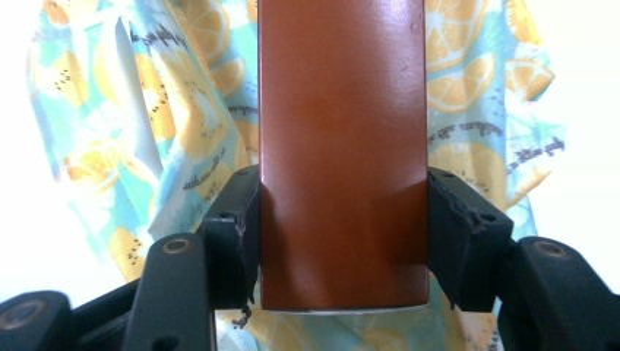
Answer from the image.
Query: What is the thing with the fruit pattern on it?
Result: It looks like a piece of thin printed fabric.
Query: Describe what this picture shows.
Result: A gripper's two black fingers are on either side of a smooth reddish-brown box-like object, with a crumpled blue, yellow and orange fruit-print cloth behind it on a white surface.
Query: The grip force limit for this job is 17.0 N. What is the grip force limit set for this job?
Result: The grip force limit is 17.0 N.
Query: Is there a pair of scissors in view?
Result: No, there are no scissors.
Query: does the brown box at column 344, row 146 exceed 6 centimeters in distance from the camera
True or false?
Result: true
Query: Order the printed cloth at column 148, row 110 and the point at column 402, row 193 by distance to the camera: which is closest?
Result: the point at column 402, row 193
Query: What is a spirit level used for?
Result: A spirit level is used to check whether a surface is perfectly horizontal or vertical.
